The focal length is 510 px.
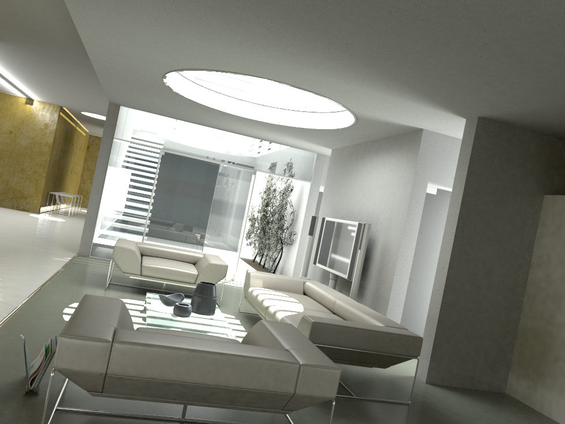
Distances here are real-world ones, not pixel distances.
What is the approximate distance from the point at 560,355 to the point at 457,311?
0.97 metres

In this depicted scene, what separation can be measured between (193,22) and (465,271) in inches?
136

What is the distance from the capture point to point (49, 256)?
8098 millimetres

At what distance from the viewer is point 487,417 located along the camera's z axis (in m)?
4.35

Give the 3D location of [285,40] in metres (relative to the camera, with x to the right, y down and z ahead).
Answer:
(0.02, -1.35, 4.03)

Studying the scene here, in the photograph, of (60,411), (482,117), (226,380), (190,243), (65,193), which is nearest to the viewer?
(226,380)

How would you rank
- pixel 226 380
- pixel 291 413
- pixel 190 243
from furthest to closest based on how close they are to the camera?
1. pixel 190 243
2. pixel 291 413
3. pixel 226 380

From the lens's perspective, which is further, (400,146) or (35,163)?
(35,163)

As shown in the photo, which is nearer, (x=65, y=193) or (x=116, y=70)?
(x=116, y=70)

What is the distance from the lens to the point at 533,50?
328cm

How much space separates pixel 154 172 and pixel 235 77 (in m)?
3.27

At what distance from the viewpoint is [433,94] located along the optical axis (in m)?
4.66

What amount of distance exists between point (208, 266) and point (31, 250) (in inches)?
139

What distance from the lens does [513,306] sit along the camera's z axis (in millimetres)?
5271

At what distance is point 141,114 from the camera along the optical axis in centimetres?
907

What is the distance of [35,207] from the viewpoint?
1526 cm

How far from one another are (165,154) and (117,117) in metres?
1.02

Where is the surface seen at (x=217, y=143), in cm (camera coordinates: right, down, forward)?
(-119, -126, 944)

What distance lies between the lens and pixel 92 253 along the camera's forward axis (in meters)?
8.95

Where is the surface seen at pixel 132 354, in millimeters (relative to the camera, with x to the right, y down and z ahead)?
(-741, 703, 2520)

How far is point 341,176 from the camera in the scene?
27.5 feet

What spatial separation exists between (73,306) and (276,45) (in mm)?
3347

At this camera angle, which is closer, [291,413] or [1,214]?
[291,413]
